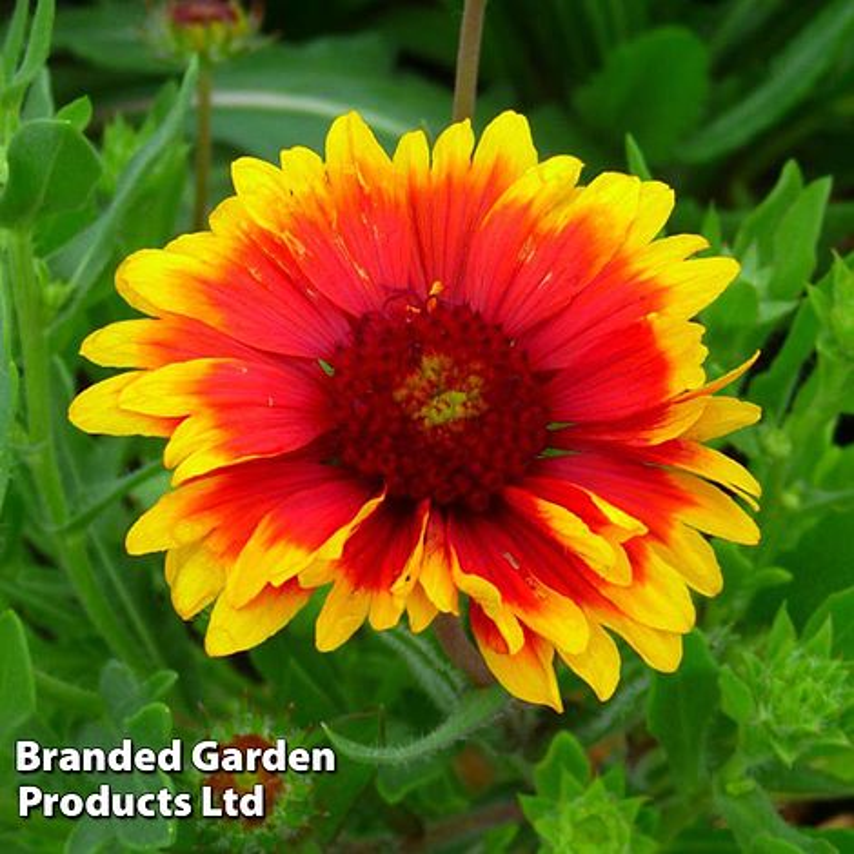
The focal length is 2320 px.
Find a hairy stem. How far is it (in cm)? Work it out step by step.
Position in the image: (48, 449)
Opposite edges: (11, 235), (120, 656)
Apparent size = sqrt((120 - 11)^2 + (656 - 235)^2) = 435 px
True size ≈ 5.1 cm
Distance = focal length * true size / apparent size = 2320 * 5.1 / 435 = 27.2 cm
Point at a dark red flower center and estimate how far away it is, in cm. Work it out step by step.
Position in the image: (438, 404)
Opposite edges: (338, 353), (535, 456)
Apparent size = sqrt((535 - 338)^2 + (456 - 353)^2) = 222 px
True size ≈ 2.4 cm
Distance = focal length * true size / apparent size = 2320 * 2.4 / 222 = 25.1 cm
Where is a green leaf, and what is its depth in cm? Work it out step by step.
Position in the image: (120, 208)
Opposite edges: (55, 335), (197, 66)
Apparent size = sqrt((197 - 55)^2 + (335 - 66)^2) = 304 px
True size ≈ 3.6 cm
Distance = focal length * true size / apparent size = 2320 * 3.6 / 304 = 27.5 cm
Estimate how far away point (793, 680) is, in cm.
26.3
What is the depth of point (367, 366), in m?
0.25
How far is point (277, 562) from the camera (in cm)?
22.7
